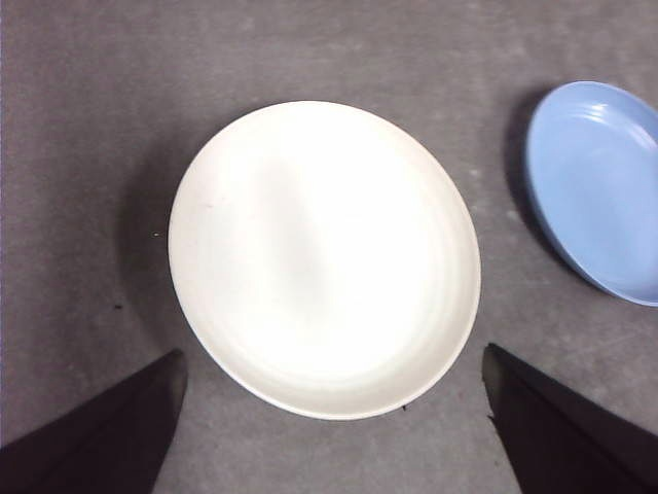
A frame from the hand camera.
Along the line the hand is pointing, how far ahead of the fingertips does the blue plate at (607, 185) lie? around 30.1 cm
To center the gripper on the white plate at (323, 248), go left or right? left
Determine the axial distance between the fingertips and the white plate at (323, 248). around 19.1 cm
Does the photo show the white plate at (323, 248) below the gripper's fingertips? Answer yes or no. no
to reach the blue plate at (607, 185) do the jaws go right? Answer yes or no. yes
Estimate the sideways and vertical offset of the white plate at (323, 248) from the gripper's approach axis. left by 1.0 cm, down by 4.0 cm
